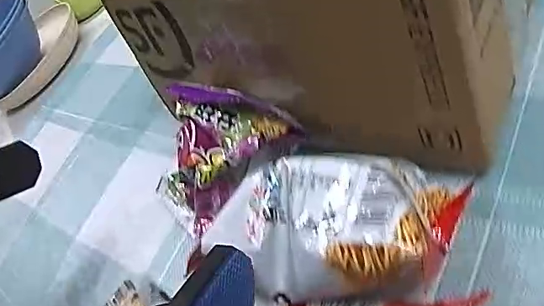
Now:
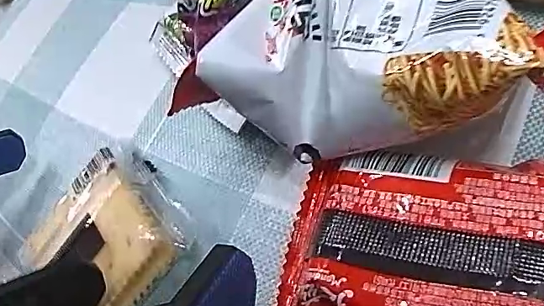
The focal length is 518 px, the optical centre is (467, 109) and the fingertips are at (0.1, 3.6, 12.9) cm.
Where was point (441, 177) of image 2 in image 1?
out of view
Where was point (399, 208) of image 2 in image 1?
out of view
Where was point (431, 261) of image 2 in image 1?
out of view
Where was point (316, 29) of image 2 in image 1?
[281, 216]
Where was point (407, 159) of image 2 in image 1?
[351, 301]
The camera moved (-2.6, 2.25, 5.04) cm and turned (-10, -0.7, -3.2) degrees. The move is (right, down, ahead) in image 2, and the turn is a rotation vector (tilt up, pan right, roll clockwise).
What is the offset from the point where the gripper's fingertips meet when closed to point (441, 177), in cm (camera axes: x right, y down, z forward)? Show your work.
In image 1: out of view, so can't triangulate
Depth by eye: about 11.3 cm
Right of the camera = (x - centre x) * depth / focal length = (441 - 467) * 11.3 / 518 = -0.6 cm
Down from the camera = (y - centre y) * depth / focal length = (177 - 109) * 11.3 / 518 = 1.5 cm
From the fingertips = (right, down, depth) - fingertips = (-0.6, 1.5, 11.3) - (0.1, 3.6, 12.9) = (-0.7, -2.1, -1.6) cm
Would the fingertips close on that exact spot? no
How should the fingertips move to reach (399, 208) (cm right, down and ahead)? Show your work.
In image 1: out of view, so can't triangulate
Depth by eye: about 11.1 cm
Right of the camera = (x - centre x) * depth / focal length = (399 - 467) * 11.1 / 518 = -1.5 cm
Down from the camera = (y - centre y) * depth / focal length = (208 - 109) * 11.1 / 518 = 2.1 cm
From the fingertips = (right, down, depth) - fingertips = (-1.5, 2.1, 11.1) - (0.1, 3.6, 12.9) = (-1.6, -1.5, -1.8) cm
Would the fingertips close on that exact spot? no
